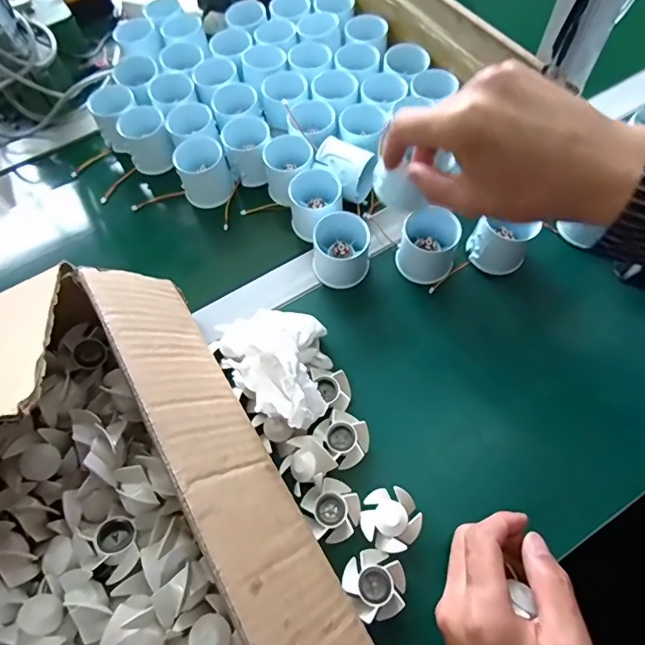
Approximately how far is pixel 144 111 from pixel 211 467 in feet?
1.421

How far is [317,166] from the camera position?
0.468 m

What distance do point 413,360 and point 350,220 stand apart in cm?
14.0

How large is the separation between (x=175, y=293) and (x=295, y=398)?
0.138 metres

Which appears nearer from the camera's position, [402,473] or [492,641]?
[492,641]

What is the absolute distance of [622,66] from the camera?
1563 mm

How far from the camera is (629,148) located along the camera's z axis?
24.8cm

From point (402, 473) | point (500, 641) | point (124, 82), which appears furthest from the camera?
point (124, 82)

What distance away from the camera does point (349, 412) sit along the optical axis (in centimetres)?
39.1

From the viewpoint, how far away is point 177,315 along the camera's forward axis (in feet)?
1.182

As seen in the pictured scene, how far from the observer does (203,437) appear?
291 millimetres

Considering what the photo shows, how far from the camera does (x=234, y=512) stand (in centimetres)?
26.7

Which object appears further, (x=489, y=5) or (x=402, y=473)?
(x=489, y=5)

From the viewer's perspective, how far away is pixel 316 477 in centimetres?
34.3

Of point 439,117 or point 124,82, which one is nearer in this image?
point 439,117

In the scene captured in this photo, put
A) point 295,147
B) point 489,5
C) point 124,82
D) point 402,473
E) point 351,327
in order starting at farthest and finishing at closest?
1. point 489,5
2. point 124,82
3. point 295,147
4. point 351,327
5. point 402,473

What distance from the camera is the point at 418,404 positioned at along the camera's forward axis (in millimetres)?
398

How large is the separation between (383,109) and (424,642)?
48.4cm

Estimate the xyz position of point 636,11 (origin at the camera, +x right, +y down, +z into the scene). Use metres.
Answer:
(0.985, -0.976, 1.444)

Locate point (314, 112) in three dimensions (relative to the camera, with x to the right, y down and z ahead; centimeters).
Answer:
(-0.9, -23.5, 51.5)

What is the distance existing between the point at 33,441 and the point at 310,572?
212 millimetres

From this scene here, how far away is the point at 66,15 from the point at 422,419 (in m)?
0.685

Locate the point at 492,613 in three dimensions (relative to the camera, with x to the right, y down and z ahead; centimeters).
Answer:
(9.6, 16.5, 26.1)
